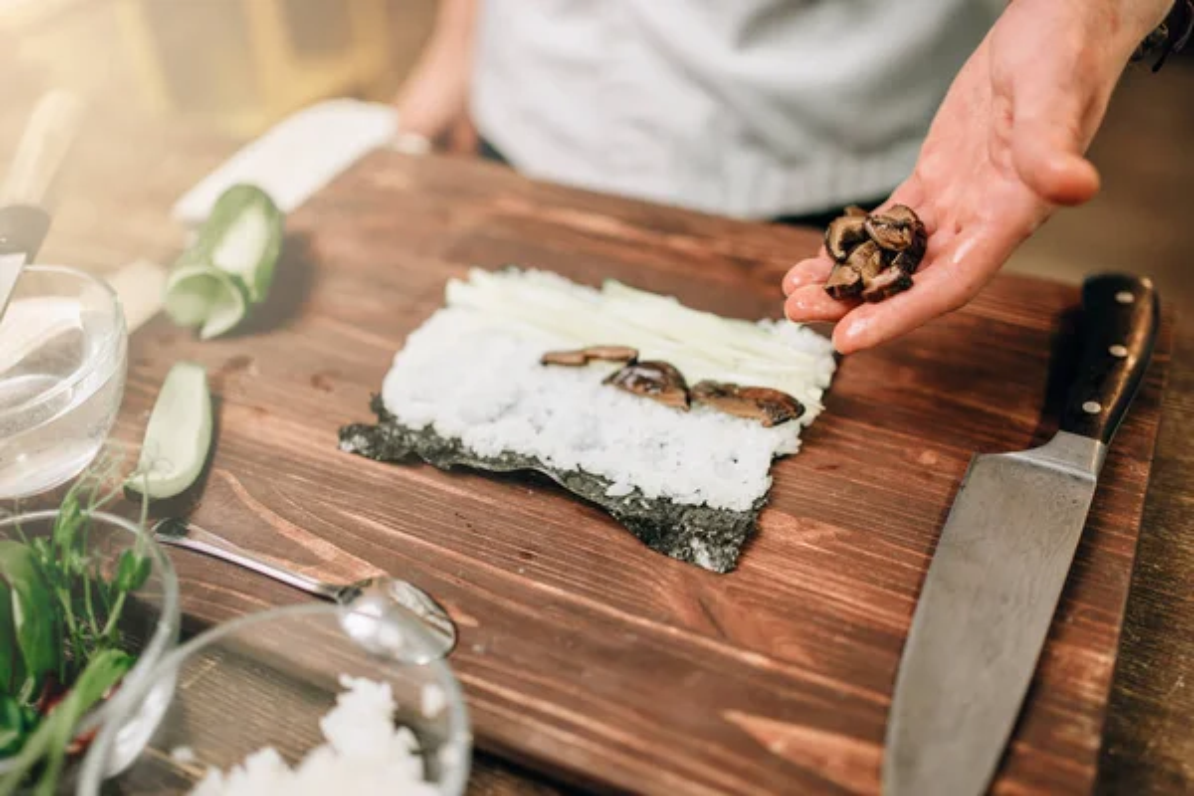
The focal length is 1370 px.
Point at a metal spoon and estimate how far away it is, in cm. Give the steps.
Pixel: (361, 597)
Endpoints: (154, 526), (452, 641)
Apparent span = √((452 − 154)² + (641 − 526)²) = 319 px
Actual span ≈ 12.3 cm
Distance from the camera = focal length × actual span / apparent span = 1370 × 12.3 / 319 = 52.8 cm
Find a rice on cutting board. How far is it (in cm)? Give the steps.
Pixel: (592, 416)
Endpoints: (393, 369), (798, 436)
Apparent span = √((798 − 393)² + (436 − 369)²) = 411 px
Actual span ≈ 18.6 cm
Distance from the camera = focal length × actual span / apparent span = 1370 × 18.6 / 411 = 62.0 cm
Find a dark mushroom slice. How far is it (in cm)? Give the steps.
Pixel: (749, 402)
Endpoints: (693, 391), (802, 412)
Apparent span = √((802 − 693)² + (412 − 391)²) = 111 px
Actual span ≈ 5.0 cm
Distance from the camera = focal length × actual span / apparent span = 1370 × 5.0 / 111 = 61.7 cm
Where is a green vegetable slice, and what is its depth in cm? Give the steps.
Pixel: (227, 263)
Endpoints: (192, 325), (265, 194)
Apparent span = √((265 − 192)² + (325 − 194)²) = 150 px
Actual span ≈ 7.6 cm
Distance from the camera = focal length × actual span / apparent span = 1370 × 7.6 / 150 = 69.4 cm
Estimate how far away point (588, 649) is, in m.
0.526
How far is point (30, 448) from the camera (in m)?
0.576
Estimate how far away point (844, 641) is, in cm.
52.4
